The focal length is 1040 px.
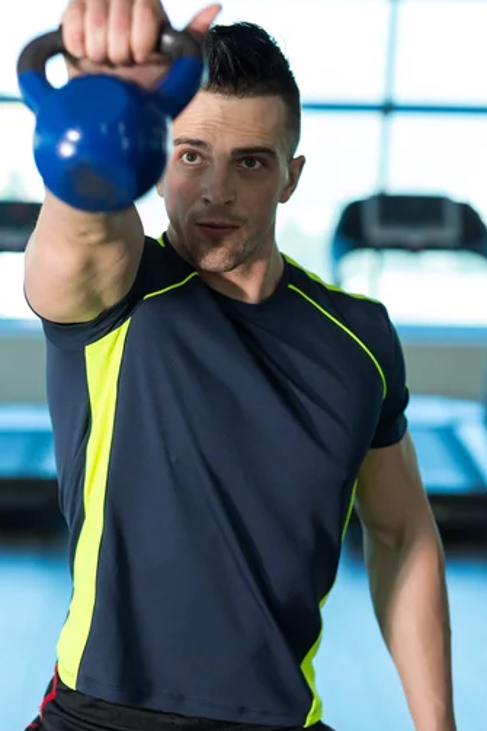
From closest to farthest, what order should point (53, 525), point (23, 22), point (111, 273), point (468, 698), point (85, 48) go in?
1. point (85, 48)
2. point (111, 273)
3. point (468, 698)
4. point (53, 525)
5. point (23, 22)

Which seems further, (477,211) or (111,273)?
(477,211)

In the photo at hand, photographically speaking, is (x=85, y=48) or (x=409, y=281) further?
(x=409, y=281)

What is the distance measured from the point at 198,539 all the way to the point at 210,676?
160 mm

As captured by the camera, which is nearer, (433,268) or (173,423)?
(173,423)

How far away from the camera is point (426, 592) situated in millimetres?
1358

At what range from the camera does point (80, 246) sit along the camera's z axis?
94 centimetres

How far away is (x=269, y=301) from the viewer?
127cm

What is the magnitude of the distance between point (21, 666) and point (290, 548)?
1.93 m

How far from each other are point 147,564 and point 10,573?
2.45 m

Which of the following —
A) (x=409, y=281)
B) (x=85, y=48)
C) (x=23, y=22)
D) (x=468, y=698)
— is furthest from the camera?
(x=409, y=281)

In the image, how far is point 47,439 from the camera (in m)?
4.26

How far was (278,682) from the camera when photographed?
1206mm

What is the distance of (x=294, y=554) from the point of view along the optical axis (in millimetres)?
1203

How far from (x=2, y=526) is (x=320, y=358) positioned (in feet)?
9.34

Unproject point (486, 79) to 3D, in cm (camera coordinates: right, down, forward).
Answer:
(154, -181, 655)

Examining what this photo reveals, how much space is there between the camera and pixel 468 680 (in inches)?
113

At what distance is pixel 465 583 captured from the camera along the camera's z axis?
3468 millimetres

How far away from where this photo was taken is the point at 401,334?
5163mm

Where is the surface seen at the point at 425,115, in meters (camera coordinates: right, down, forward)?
(0.91, -1.25, 5.19)

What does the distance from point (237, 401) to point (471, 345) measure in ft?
13.6

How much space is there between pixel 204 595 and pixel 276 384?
0.26 meters

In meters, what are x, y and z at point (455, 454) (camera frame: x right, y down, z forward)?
(0.87, 0.36, 4.26)
